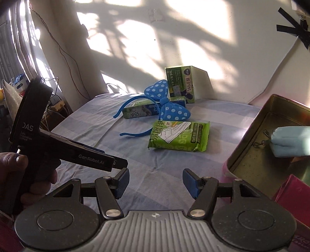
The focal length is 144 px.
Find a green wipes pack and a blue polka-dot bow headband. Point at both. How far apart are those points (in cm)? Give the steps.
Green wipes pack: pixel (179, 136), depth ≈ 30.2 cm
Blue polka-dot bow headband: pixel (164, 107), depth ≈ 38.5 cm
Gap across the image ≈ 8.3 cm
Depth gap = 38.5 − 30.2 = 8.3 cm
Total distance = √(gap across the image² + depth gap²) = √(8.3² + 8.3²) = 11.7 cm
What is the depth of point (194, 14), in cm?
28.0
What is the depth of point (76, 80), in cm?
74.1
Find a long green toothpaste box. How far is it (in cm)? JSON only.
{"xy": [139, 111], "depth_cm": 43.8}
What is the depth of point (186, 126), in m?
0.324
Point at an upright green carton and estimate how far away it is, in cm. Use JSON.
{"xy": [182, 84], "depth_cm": 42.1}
